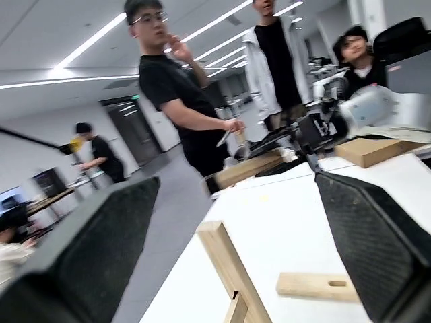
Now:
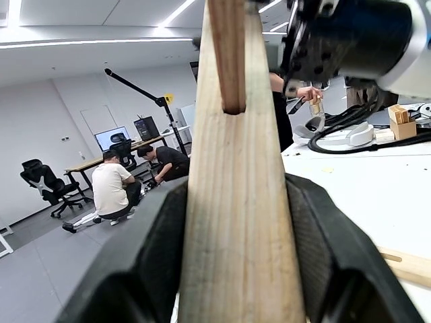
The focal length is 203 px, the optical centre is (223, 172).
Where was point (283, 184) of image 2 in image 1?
moved
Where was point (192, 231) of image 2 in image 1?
moved
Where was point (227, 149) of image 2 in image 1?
moved
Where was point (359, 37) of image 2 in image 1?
moved
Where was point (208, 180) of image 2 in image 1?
moved
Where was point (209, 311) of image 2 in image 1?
out of view
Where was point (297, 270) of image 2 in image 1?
moved
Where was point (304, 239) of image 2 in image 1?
on the gripper
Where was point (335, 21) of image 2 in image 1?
moved
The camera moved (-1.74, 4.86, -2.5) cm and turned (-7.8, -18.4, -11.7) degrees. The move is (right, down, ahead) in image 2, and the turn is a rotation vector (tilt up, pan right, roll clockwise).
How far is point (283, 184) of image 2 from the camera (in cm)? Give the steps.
Same point in image 1: it moved, so can't triangulate
Estimated depth ≈ 8.1 cm
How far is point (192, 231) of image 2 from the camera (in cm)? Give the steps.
Same point in image 1: it moved, so can't triangulate
Estimated depth ≈ 7.3 cm
